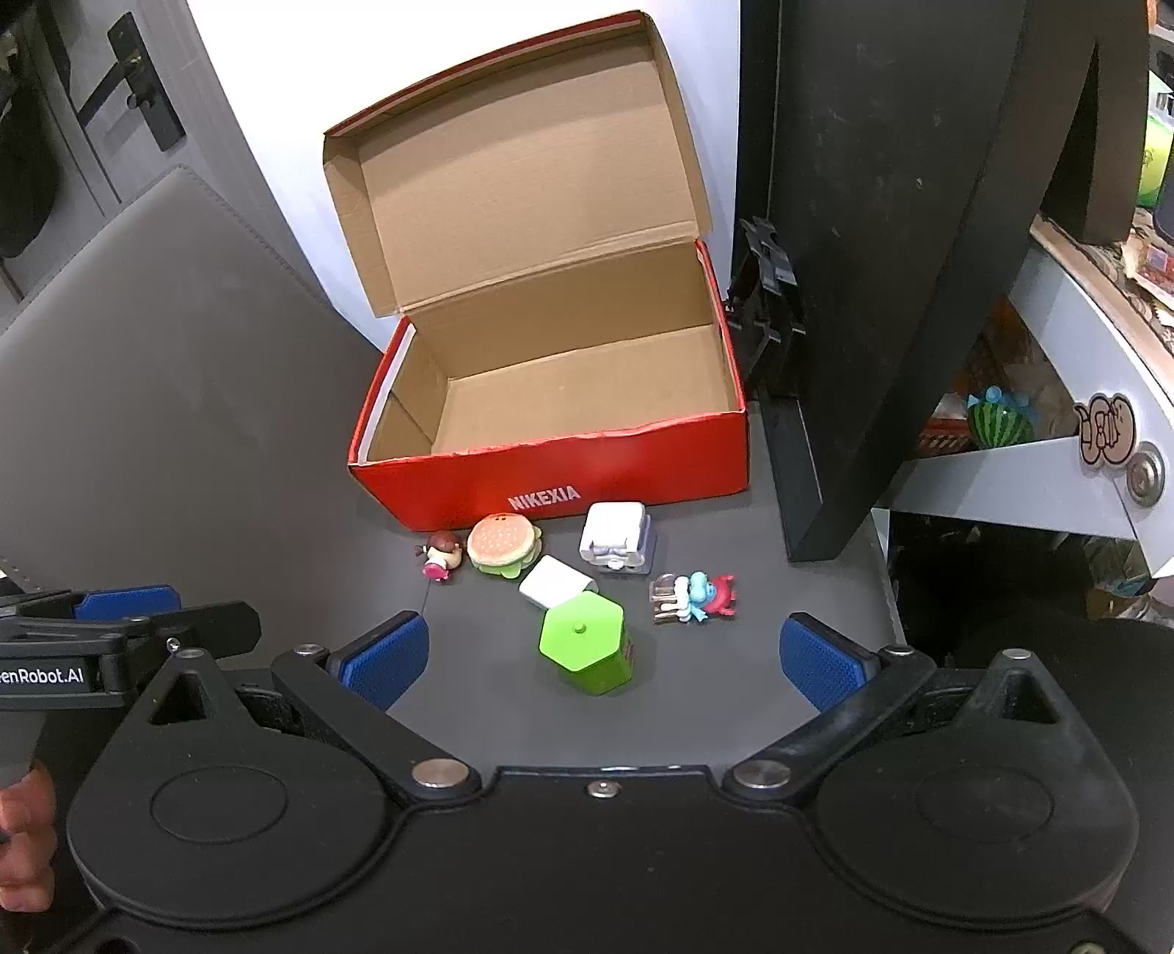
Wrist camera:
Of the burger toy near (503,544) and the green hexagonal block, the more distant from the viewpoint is the burger toy.
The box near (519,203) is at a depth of 17.1 inches.
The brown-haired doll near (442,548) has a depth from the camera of 17.0 inches.
